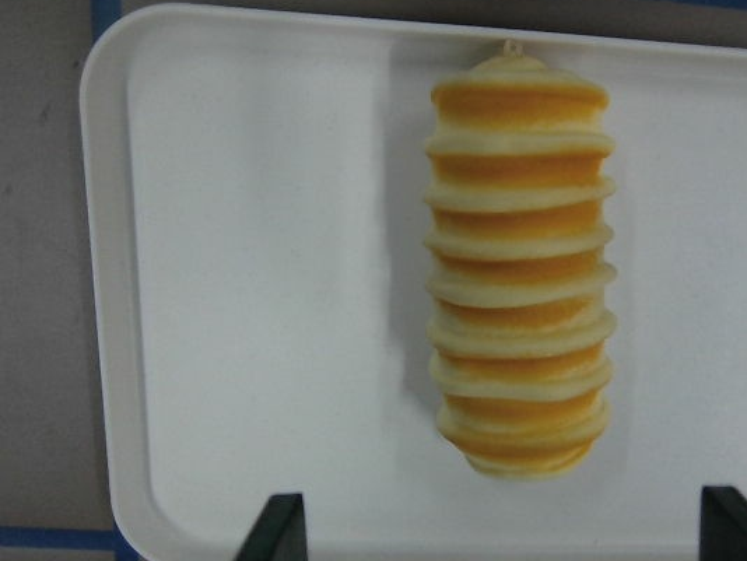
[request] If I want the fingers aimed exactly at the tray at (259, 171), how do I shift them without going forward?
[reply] Left 8.2 cm / up 8.5 cm.
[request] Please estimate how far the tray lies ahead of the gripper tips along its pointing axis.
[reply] 8.6 cm.
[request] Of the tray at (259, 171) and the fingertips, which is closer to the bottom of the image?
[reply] The fingertips.
